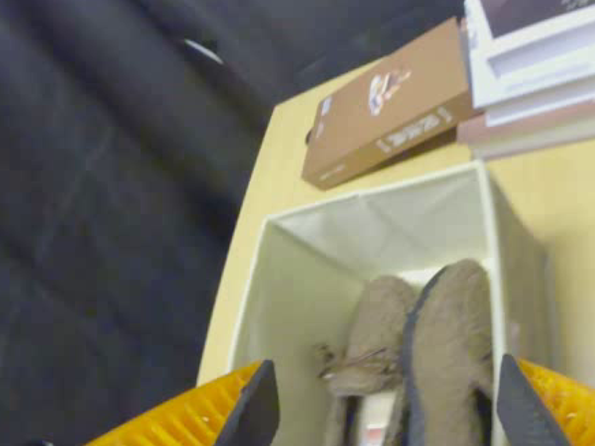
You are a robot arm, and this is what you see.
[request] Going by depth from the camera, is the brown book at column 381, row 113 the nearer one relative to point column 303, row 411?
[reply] no
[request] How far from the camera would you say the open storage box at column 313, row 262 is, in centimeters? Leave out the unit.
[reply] 43.4
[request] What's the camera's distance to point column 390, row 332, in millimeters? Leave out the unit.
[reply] 355
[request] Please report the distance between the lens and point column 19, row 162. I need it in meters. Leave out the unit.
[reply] 0.644
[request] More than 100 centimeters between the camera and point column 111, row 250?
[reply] no
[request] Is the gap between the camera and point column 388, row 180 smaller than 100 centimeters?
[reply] yes
